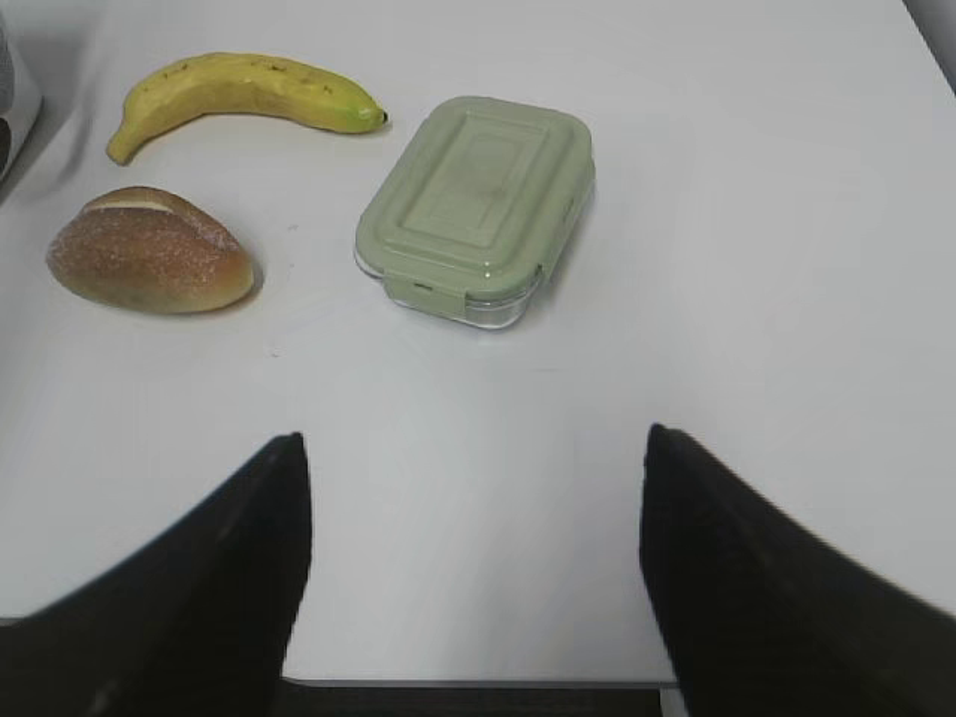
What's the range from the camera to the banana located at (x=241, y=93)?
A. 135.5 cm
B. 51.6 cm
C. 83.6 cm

B

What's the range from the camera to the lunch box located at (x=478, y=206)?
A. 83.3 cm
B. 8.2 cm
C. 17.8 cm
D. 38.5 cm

D

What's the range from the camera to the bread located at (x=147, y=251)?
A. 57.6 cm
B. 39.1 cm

B

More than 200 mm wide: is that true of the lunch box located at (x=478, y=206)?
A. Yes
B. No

B

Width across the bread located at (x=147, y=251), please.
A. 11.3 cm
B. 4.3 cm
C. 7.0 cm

C

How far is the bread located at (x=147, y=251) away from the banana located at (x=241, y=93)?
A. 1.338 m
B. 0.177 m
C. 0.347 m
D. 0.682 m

B

